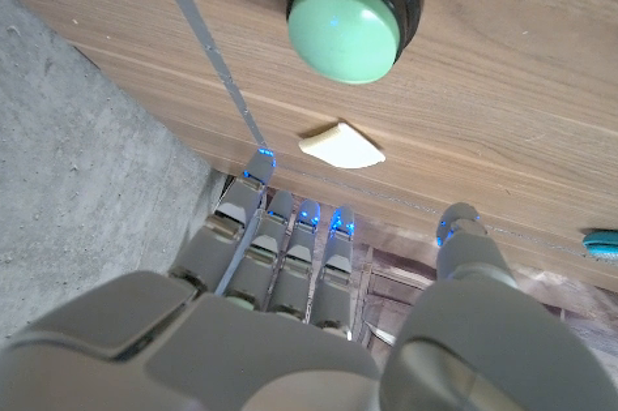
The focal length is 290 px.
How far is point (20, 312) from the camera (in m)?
0.42
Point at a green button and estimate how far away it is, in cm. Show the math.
Location: (342, 30)
Endpoints: (292, 41), (399, 41)
Size in pixels = 399 - 292 = 107 px
Actual size ~ 6.8 cm
Depth = focal length * actual size / size in pixels = 290 * 6.8 / 107 = 18.4 cm
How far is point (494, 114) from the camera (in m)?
0.25
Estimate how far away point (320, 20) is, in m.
0.17
